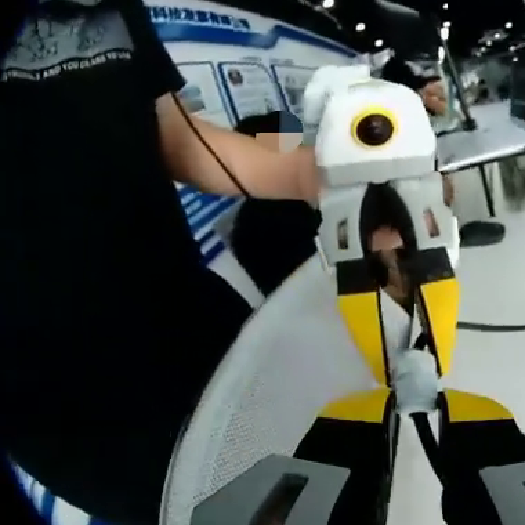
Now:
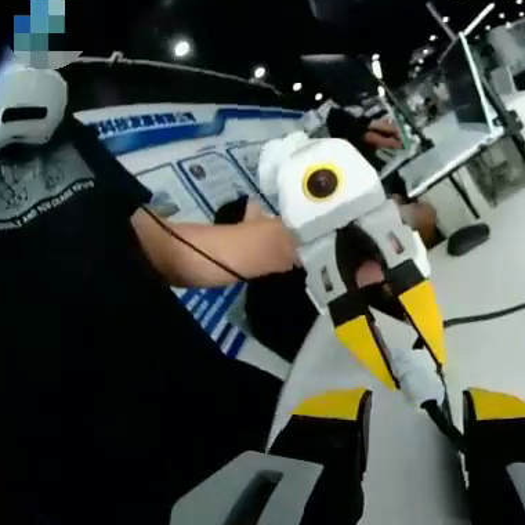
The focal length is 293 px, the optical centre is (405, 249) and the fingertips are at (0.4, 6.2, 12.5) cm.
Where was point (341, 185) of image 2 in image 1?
[395, 139]
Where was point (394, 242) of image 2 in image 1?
[430, 221]
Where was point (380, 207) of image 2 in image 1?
[425, 177]
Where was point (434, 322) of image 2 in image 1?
[447, 324]
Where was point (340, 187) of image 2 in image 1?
[393, 140]
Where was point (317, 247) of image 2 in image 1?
[341, 195]
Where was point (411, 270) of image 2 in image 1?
[440, 259]
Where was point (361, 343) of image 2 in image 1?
[363, 322]
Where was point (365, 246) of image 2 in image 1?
[397, 214]
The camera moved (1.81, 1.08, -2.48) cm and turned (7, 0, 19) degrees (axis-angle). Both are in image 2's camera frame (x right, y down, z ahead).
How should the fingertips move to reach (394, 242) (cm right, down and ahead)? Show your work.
Same point in image 1: (430, 221)
Lens distortion: small
Corrected for the turn = (430, 221) rotated by (-7, 0, -19) degrees = (425, 250)
Disparity in x = 425 - 394 = 31 px
Pixels from centre = 425 - 405 = 20 px
Depth = (focal length * move right - pixels from centre * move ahead) / disparity = (293 * 1.81 - 20 * (-2.48)) / 31 = (530.33 - (-49.6)) / 31 = 579.93 / 31 = 18.7 cm
Right of the camera = (x - centre x) * depth / focal length = (394 - 405) * 18.7 / 293 = -0.7 cm
Down from the camera = (y - centre y) * depth / focal length = (242 - 249) * 18.7 / 293 = -0.4 cm
Offset = (right, down, depth) - fingertips = (-0.7, -0.4, 18.7) - (0.4, 6.2, 12.5) = (-1.1, -6.6, 6.2) cm
Would the fingertips close on that exact spot? no
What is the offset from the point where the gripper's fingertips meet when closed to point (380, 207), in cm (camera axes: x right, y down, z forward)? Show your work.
Same point in image 1: (425, 177)
Lens distortion: small
Corrected for the turn = (425, 177) rotated by (-7, 0, -19) degrees = (406, 211)
Disparity in x = 406 - 380 = 26 px
Pixels from centre = 406 - 405 = 1 px
Depth = (focal length * move right - pixels from centre * move ahead) / disparity = (293 * 1.81 - 1 * (-2.48)) / 26 = (530.33 - (-2.48)) / 26 = 532.81 / 26 = 20.5 cm
Right of the camera = (x - centre x) * depth / focal length = (380 - 405) * 20.5 / 293 = -1.7 cm
Down from the camera = (y - centre y) * depth / focal length = (207 - 249) * 20.5 / 293 = -2.9 cm
Offset = (right, down, depth) - fingertips = (-1.7, -2.9, 20.5) - (0.4, 6.2, 12.5) = (-2.1, -9.1, 8.0) cm
Would the fingertips close on that exact spot? no
